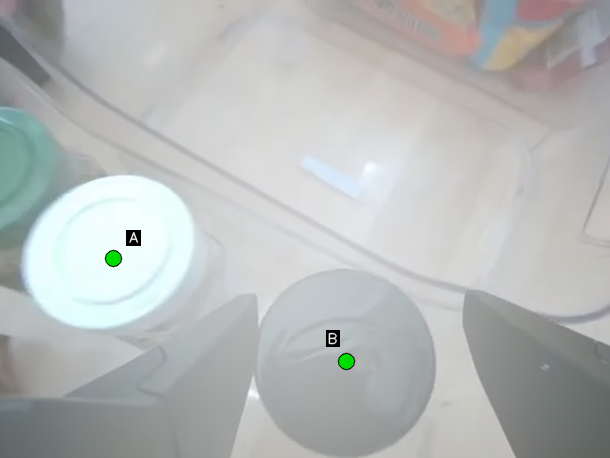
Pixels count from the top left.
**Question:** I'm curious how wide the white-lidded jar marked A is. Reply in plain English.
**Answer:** Around 4 cm, I'd say.

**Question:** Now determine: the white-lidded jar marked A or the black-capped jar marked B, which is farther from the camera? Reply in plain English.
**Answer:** That would be the white-lidded jar.

